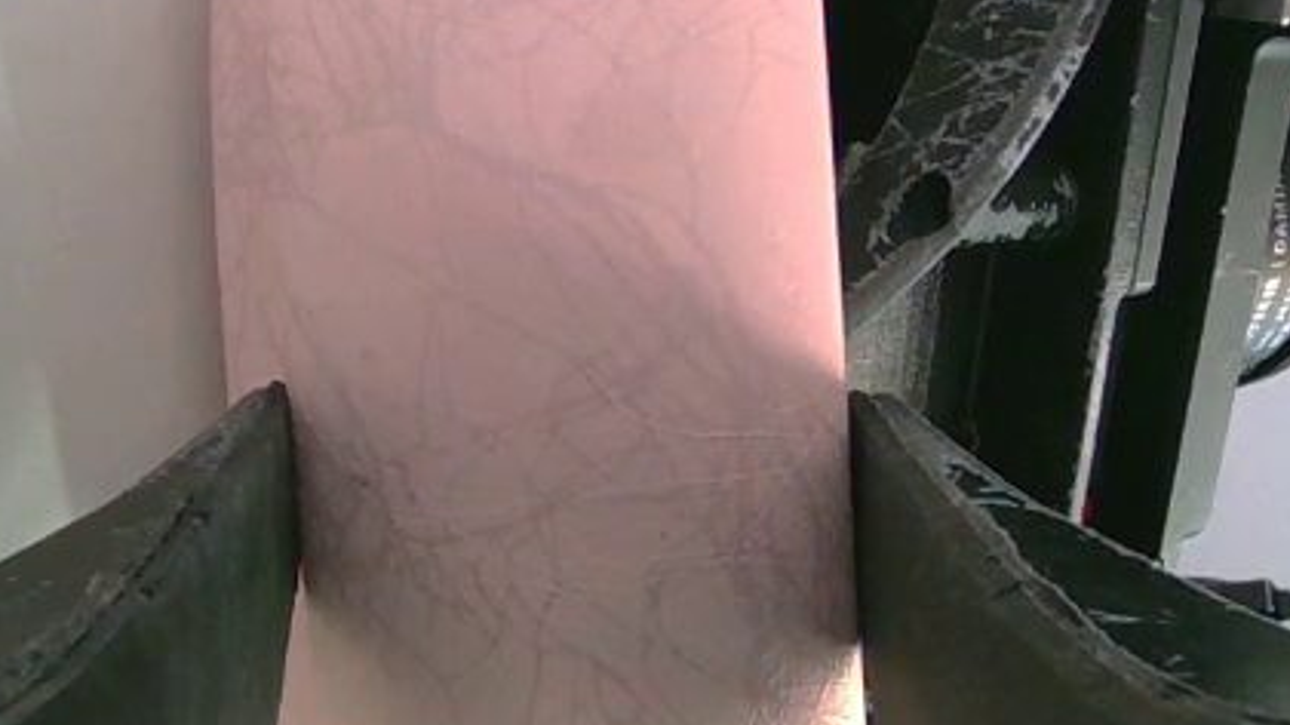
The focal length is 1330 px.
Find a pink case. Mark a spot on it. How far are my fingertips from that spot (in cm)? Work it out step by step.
Where the fingertips would meet: at (578, 428), depth ~ 14.9 cm
Pink case: at (526, 244), depth ~ 13.0 cm
Forward = object depth - fingertip depth = 13.0 - 14.9 = -1.9 cm
Right of the fingertips ~ -0.5 cm
Down from the fingertips ~ -2.0 cm
Total distance = sqrt(forward**2 + right**2 + down**2) = sqrt((-1.9)**2 + (-0.5)**2 + (-2.0)**2) = 2.8 cm
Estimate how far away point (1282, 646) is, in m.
0.08
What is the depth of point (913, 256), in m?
0.15
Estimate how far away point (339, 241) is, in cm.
13.4
